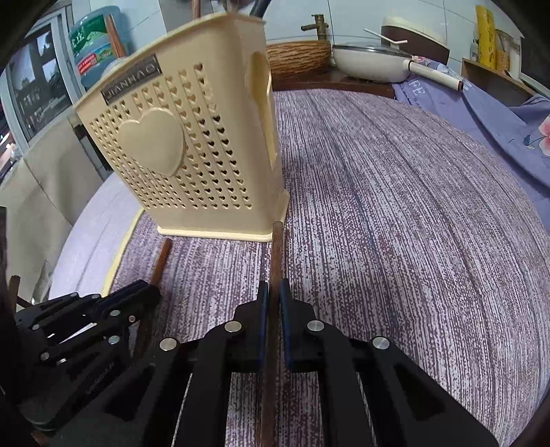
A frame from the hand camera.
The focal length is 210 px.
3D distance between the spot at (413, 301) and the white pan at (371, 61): 65 cm
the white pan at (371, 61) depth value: 42 cm
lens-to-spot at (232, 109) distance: 9 cm
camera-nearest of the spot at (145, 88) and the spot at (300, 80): The spot at (145, 88)
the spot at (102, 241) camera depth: 21 cm
